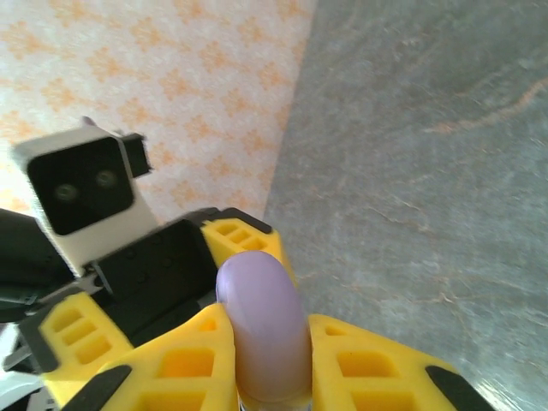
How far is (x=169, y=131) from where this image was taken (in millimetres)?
675

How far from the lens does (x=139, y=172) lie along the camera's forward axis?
0.182m

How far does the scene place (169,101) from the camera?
65.8 centimetres

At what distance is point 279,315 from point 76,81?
0.671 metres

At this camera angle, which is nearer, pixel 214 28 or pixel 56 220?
pixel 56 220

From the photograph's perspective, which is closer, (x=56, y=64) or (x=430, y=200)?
(x=430, y=200)

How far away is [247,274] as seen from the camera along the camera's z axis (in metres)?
0.087

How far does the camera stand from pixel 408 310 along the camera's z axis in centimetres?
33.6

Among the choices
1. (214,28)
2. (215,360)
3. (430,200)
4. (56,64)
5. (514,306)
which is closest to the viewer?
(215,360)

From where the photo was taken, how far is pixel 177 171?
27.80 inches

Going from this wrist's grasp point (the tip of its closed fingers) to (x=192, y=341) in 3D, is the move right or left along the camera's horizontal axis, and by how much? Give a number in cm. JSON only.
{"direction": "left", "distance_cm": 1.9}

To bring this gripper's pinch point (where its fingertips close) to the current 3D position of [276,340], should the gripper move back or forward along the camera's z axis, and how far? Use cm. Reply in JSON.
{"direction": "back", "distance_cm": 1.8}

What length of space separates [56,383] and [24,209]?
0.624 metres

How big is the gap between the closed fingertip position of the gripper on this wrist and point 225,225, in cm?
10.0

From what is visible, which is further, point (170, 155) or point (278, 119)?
point (278, 119)

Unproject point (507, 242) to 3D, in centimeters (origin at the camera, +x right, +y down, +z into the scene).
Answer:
(18.0, 3.1, 26.0)

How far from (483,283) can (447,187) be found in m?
0.093

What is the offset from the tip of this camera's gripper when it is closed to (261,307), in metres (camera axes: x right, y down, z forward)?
(-0.004, -0.010, -0.014)

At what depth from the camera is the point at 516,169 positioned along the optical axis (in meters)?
0.262

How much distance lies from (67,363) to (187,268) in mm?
86

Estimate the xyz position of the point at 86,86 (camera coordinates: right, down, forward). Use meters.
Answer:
(-0.344, -0.211, 0.599)

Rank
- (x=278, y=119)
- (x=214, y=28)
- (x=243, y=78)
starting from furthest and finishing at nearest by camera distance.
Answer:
(x=278, y=119)
(x=243, y=78)
(x=214, y=28)

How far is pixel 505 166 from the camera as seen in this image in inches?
10.63

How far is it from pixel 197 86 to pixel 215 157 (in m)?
0.151

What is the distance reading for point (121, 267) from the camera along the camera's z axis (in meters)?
0.173

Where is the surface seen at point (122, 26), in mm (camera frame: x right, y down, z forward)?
(-276, -314, 592)

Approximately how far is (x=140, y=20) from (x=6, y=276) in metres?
0.551
